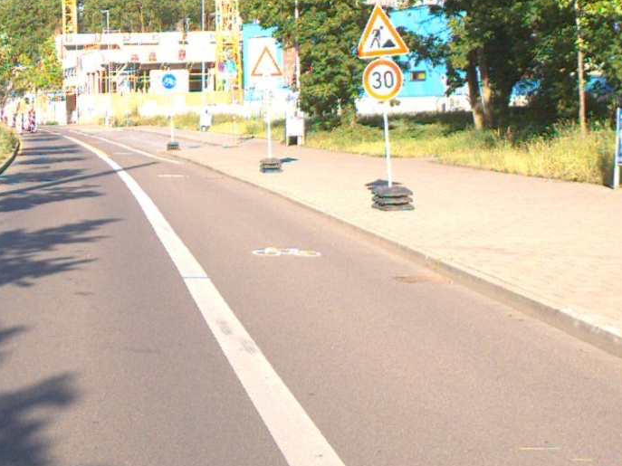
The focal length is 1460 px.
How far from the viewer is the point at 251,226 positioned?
20292mm

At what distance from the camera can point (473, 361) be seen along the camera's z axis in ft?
31.8

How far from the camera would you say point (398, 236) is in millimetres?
17343

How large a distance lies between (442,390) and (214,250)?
27.2ft

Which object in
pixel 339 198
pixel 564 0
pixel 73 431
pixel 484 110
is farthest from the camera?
pixel 484 110

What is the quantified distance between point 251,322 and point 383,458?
4.32 metres

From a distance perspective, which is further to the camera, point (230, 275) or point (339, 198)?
point (339, 198)

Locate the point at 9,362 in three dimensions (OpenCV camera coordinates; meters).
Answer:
(-1.86, 0.77, 8.99)

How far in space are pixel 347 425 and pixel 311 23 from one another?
4501cm

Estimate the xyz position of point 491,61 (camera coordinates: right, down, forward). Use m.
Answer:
(5.96, -5.46, 49.68)

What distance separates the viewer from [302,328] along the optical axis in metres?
10.9

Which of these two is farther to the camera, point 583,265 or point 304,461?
point 583,265

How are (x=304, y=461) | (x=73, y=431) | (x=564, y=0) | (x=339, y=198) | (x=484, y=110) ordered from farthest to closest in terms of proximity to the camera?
(x=484, y=110) → (x=564, y=0) → (x=339, y=198) → (x=73, y=431) → (x=304, y=461)

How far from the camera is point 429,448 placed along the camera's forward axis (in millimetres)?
7135

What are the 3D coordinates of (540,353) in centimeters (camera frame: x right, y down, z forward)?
(148, 73, 992)

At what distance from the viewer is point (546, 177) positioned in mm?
28088

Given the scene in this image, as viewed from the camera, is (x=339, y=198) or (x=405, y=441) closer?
(x=405, y=441)

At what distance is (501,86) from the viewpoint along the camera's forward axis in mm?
49913

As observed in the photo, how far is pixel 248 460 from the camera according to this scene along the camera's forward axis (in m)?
6.72

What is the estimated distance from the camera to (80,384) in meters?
8.36

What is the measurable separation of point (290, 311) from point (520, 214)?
28.5 feet

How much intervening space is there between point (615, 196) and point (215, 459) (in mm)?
16497

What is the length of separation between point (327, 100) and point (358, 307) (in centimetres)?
4255
